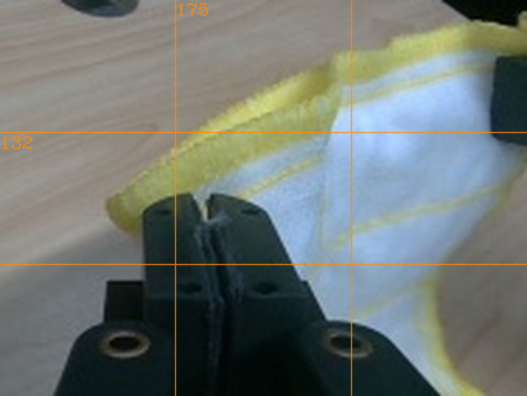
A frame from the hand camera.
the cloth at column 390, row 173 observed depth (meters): 0.158
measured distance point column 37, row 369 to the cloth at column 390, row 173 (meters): 0.121
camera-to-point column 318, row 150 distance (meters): 0.135
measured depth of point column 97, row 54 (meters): 0.301
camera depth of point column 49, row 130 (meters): 0.254
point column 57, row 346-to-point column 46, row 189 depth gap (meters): 0.042
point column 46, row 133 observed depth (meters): 0.253
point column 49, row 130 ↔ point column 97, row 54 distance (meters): 0.064
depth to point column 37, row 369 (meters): 0.183
